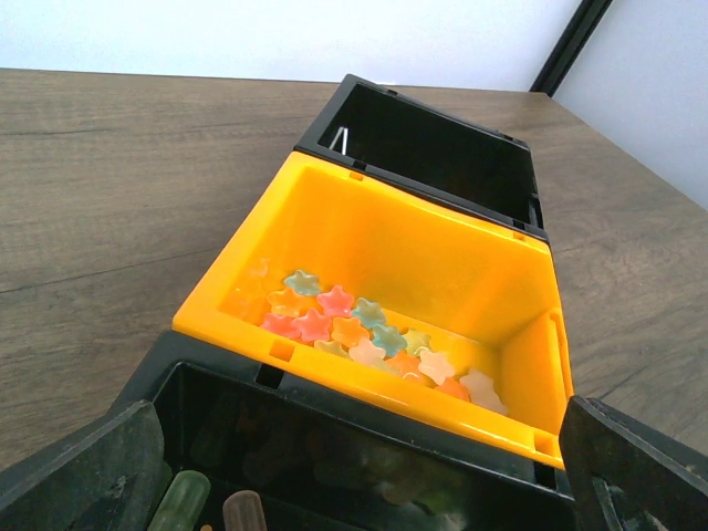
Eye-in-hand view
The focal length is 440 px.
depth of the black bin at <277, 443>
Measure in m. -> 0.140 meters.
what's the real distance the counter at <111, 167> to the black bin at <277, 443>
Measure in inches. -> 9.3 inches.
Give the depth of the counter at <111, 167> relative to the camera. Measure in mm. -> 287 millimeters.
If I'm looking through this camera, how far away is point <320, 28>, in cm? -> 46.9 centimeters.
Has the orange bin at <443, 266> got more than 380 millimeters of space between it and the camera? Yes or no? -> No.
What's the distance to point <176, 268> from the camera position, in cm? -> 24.4 centimeters.
